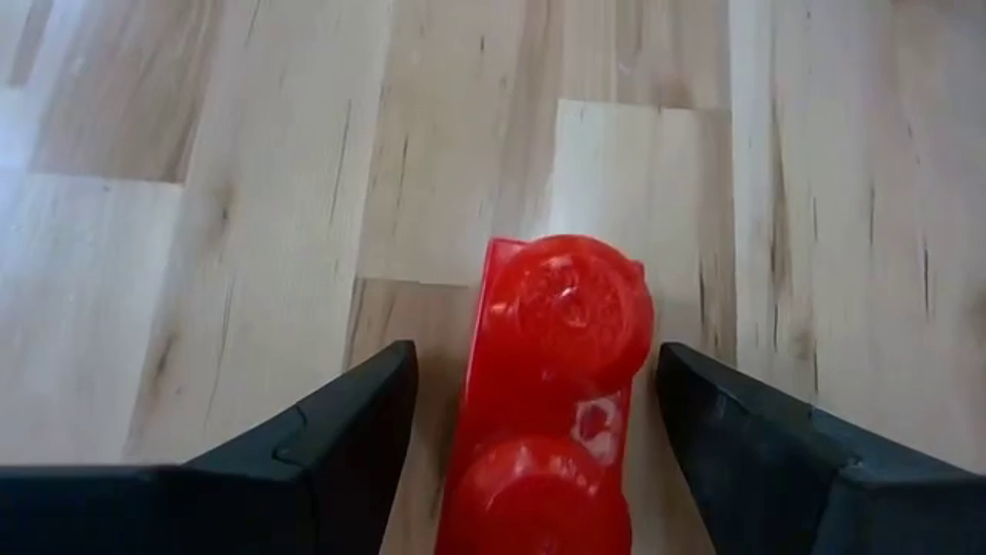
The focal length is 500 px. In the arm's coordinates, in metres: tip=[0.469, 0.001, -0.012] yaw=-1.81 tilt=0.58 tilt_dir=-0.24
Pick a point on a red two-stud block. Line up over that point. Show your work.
Red two-stud block: at (556, 384)
Spot straight below the gripper: (542, 368)
Error right in the picture ~ 0.000 m
Error up in the picture ~ -0.004 m
Picture right, in the arm's axes = (cos(yaw), sin(yaw)) = (cos(-1.81), sin(-1.81)) = (-0.237, -0.972)
Picture up, in the arm's axes = (-sin(yaw), cos(yaw)) = (0.972, -0.237)
Move = error right * picture right + error up * picture up = 0.000 * (-0.237, -0.972) + (-0.004) * (0.972, -0.237) = (-0.004, 0.001) m
New position = tip + move = (0.469, 0.001) + (-0.004, 0.001) = (0.465, 0.002) m
Length of the move = sqrt((-0.004)**2 + 0.001**2) = 0.004 m
Already lined up (within 0.02 m)? 0.004 < 0.02, so yes
